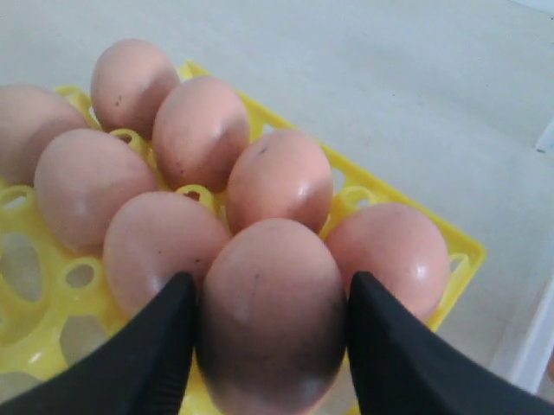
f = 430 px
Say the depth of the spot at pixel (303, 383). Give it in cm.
10.0 centimetres
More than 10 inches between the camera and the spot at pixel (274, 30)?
Yes
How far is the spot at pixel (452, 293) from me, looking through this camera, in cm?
16.1 centimetres
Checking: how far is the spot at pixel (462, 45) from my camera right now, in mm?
354 millimetres
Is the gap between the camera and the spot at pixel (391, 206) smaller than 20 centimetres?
Yes
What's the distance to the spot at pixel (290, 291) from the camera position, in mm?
102 millimetres
